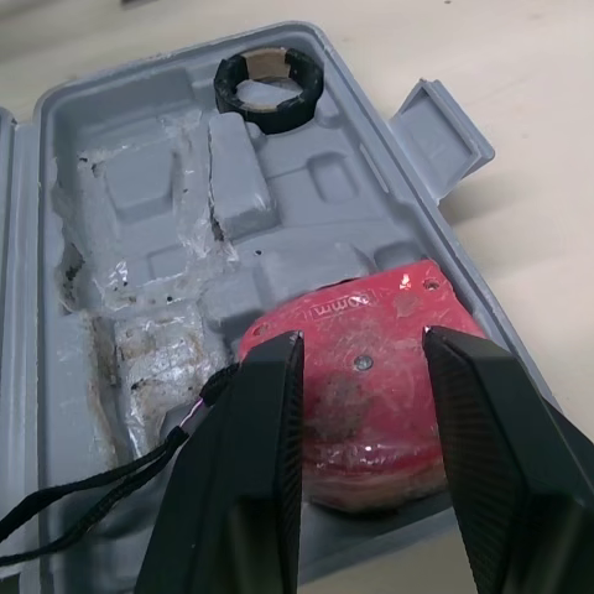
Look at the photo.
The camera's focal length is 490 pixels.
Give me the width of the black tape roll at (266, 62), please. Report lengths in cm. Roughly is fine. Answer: In reality, the black tape roll at (266, 62) is 4 centimeters wide.
